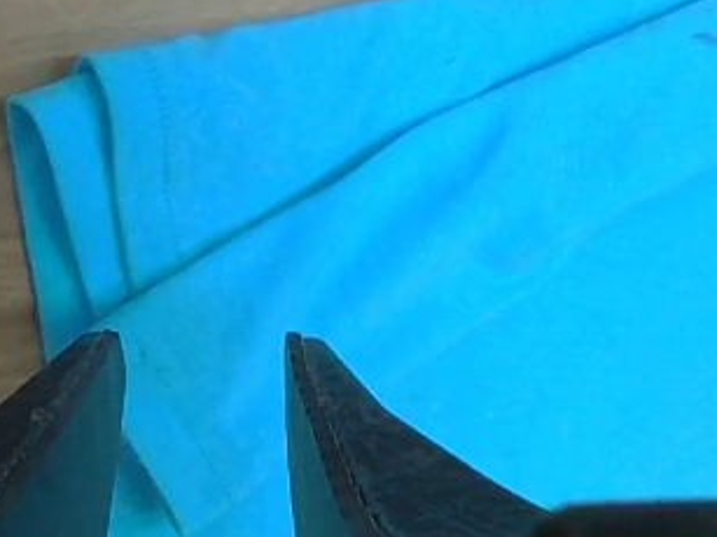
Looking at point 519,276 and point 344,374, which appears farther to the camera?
point 519,276

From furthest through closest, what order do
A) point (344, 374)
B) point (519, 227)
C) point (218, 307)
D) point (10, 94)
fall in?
point (519, 227)
point (218, 307)
point (10, 94)
point (344, 374)

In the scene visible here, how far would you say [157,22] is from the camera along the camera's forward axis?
19.6 cm

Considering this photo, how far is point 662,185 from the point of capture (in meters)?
0.259

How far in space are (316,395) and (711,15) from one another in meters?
0.193

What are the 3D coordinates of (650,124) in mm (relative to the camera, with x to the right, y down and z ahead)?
(76, -38, 253)

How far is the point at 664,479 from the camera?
28.7cm

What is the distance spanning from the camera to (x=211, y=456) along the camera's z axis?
0.210 m

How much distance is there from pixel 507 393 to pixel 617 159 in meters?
0.068

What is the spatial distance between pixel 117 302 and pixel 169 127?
40 millimetres

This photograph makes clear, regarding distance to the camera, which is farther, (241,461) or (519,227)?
(519,227)

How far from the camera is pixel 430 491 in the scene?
8.4 cm

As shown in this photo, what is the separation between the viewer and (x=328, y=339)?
0.723 feet

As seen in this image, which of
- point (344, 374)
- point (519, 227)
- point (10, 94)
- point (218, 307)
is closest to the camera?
point (344, 374)

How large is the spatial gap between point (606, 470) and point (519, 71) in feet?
0.387

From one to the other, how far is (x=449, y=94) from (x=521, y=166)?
26 millimetres

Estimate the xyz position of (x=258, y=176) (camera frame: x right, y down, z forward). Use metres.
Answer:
(-0.023, -0.021, 0.210)

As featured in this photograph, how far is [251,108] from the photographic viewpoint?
20.6cm

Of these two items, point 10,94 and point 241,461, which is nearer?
point 10,94

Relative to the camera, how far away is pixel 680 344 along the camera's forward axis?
11.25 inches

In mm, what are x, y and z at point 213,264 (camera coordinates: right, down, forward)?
(-33, -1, 205)

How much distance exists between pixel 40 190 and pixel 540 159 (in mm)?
125

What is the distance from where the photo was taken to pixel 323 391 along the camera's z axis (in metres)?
0.114
